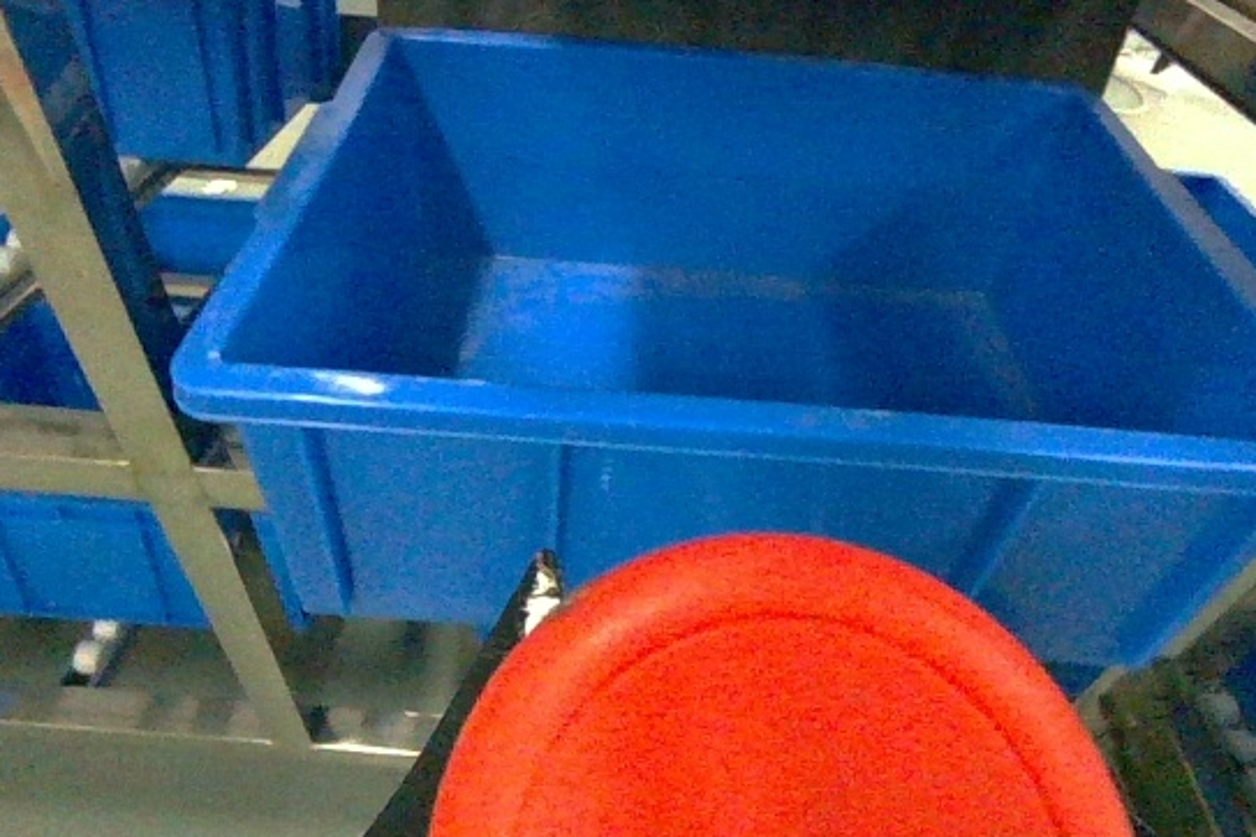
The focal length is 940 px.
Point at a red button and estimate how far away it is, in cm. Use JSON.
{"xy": [782, 759], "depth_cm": 7.0}
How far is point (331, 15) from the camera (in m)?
0.98
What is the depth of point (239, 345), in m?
0.35
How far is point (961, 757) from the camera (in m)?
0.07
